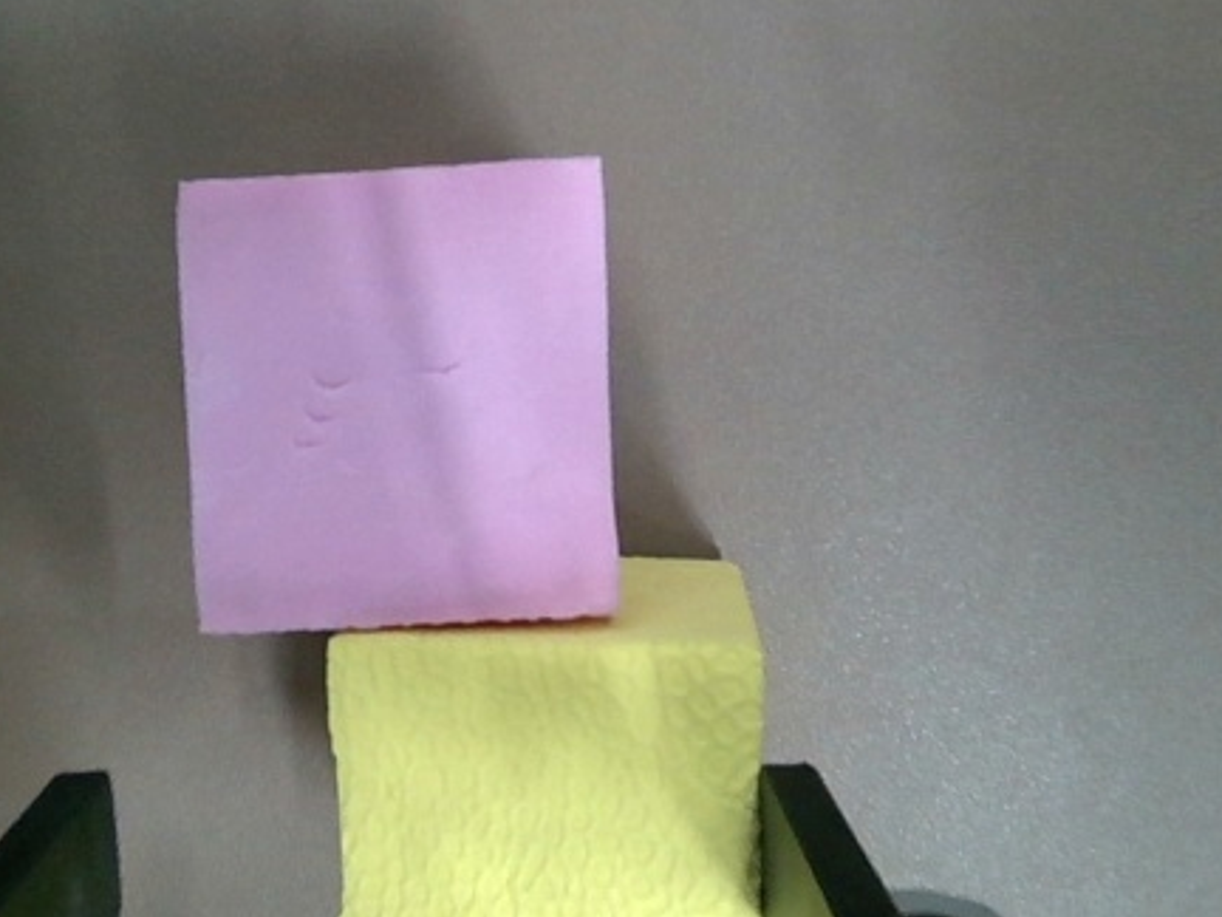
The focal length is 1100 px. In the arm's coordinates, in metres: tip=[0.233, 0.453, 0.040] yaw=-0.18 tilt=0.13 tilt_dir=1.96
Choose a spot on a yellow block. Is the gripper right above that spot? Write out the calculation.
Yellow block: at (550, 833)
Where the gripper would land: (440, 782)
Offset right in the picture: about 0.017 m
Offset up in the picture: about -0.002 m
Picture right, in the arm's axes = (cos(yaw), sin(yaw)) = (cos(-0.18), sin(-0.18)) = (0.984, -0.179)
Picture up, in the arm's axes = (-sin(yaw), cos(yaw)) = (0.179, 0.984)
Move = offset right * picture right + offset up * picture up = 0.017 * (0.984, -0.179) + (-0.002) * (0.179, 0.984) = (0.016, -0.005) m
New position = tip + move = (0.233, 0.453) + (0.016, -0.005) = (0.249, 0.448) m
Distance to move = sqrt(0.016^2 + (-0.005)^2) = 0.017 m
Lined up (within 0.02 m)? 0.017 < 0.02, so yes
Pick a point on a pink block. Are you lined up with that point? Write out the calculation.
Pink block: at (397, 397)
Where the gripper would land: (440, 782)
Offset right in the picture: about -0.003 m
Offset up in the picture: about 0.058 m
Picture right, in the arm's axes = (cos(yaw), sin(yaw)) = (cos(-0.18), sin(-0.18)) = (0.984, -0.179)
Picture up, in the arm's axes = (-sin(yaw), cos(yaw)) = (0.179, 0.984)
Move = offset right * picture right + offset up * picture up = -0.003 * (0.984, -0.179) + 0.058 * (0.179, 0.984) = (0.007, 0.058) m
New position = tip + move = (0.233, 0.453) + (0.007, 0.058) = (0.240, 0.511) m
Distance to move = sqrt(0.007^2 + 0.058^2) = 0.058 m
Lined up (within 0.02 m)? 0.058 >= 0.02, so no
